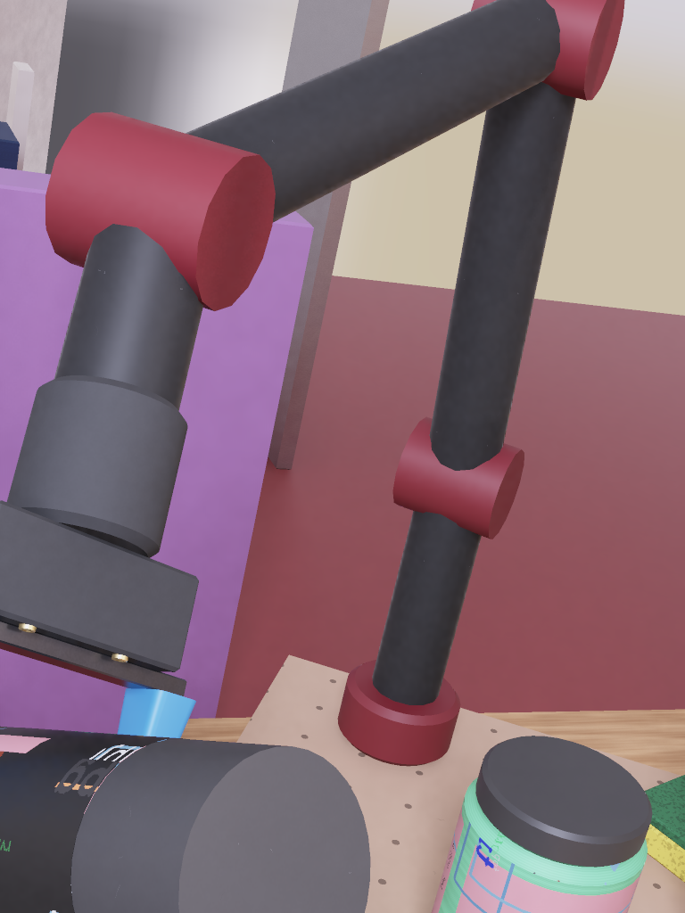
Q: Would you say the jar located at (547, 833) sits under 97 centimeters away from the camera? True or false?
A: true
Q: Give me the depth of the spot at pixel (525, 719). (in cm) Just the number.
A: 88.1
Q: Can you measure the jar located at (547, 833) to the spot at pixel (67, 417) in cm? Just the number.
A: 26.3
